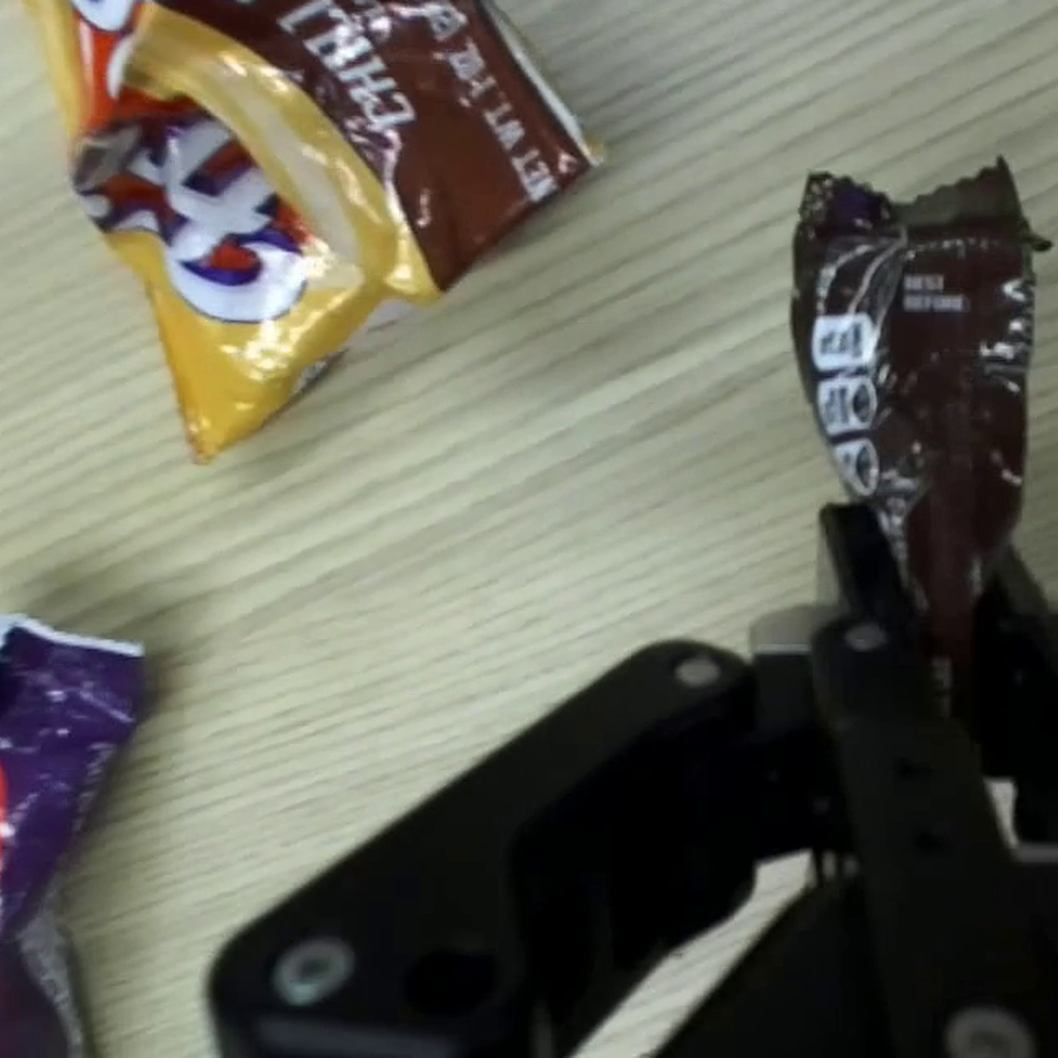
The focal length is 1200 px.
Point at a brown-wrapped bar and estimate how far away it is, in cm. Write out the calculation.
Position in the image: (942, 370)
Edges: (816, 424), (1027, 424)
Span in pixels = 1027 - 816 = 211 px
Physical span ~ 2.4 cm
Depth = focal length * physical span / span in pixels = 1200 * 2.4 / 211 = 13.6 cm
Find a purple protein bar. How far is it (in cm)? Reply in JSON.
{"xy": [4, 829], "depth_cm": 23.8}
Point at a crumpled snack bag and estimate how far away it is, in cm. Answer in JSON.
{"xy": [290, 126], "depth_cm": 20.8}
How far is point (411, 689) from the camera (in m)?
0.25
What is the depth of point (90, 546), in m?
0.26
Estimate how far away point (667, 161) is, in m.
0.24
